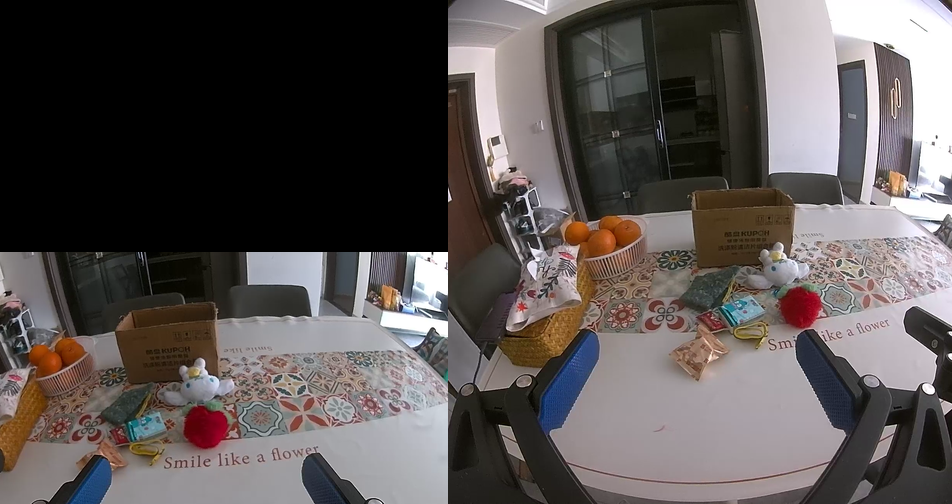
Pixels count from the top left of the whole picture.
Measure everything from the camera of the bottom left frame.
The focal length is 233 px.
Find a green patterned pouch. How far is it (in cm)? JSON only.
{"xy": [126, 405], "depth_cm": 47.3}
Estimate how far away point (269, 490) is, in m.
0.33
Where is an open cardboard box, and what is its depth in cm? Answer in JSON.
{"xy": [170, 347], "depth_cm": 50.9}
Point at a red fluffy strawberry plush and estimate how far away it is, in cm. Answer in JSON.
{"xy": [204, 424], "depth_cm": 38.7}
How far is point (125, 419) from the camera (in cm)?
46.0
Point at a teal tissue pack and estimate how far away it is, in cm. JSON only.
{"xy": [146, 425], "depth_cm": 42.2}
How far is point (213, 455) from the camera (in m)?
0.39
